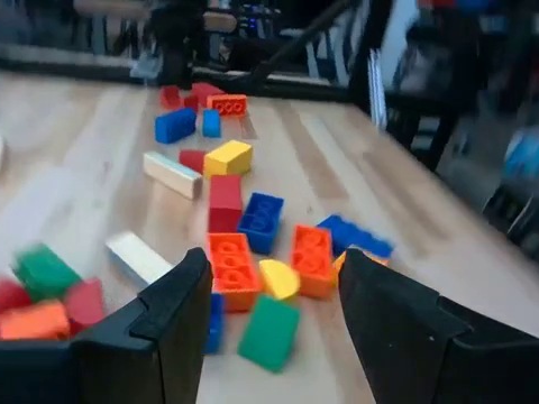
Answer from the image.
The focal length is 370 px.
With the picture turned half a revolution, where would the small red plastic block at column 83, row 302 lie relative to the gripper, left or right?
(A) right
(B) left
A

Turning the photo 90 degrees so its right edge becomes the bottom, would the small red plastic block at column 83, row 302 be above or below the gripper?
(A) above
(B) below
A

